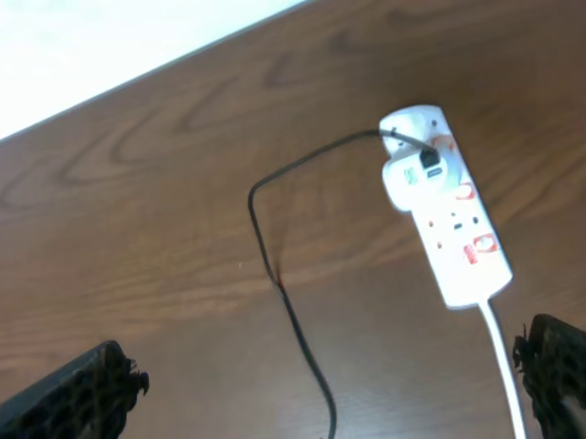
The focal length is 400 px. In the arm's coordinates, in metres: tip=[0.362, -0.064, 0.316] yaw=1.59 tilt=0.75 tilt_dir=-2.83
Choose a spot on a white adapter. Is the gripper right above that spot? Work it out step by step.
White adapter: at (429, 182)
Spot straight below the gripper: (396, 340)
Error right in the image ~ 0.041 m
Error up in the image ~ 0.140 m
Image right, in the arm's axes = (cos(yaw), sin(yaw)) = (cos(1.59), sin(1.59)) = (-0.019, 1.000)
Image up, in the arm's axes = (-sin(yaw), cos(yaw)) = (-1.000, -0.019)
Move = error right * image right + error up * image up = 0.041 * (-0.019, 1.000) + 0.140 * (-1.000, -0.019) = (-0.141, 0.038) m
New position = tip + move = (0.362, -0.064) + (-0.141, 0.038) = (0.221, -0.026) m
Distance to move = sqrt((-0.141)**2 + 0.038**2) = 0.146 m
Lined up (within 0.02 m)? 0.146 >= 0.02, so no
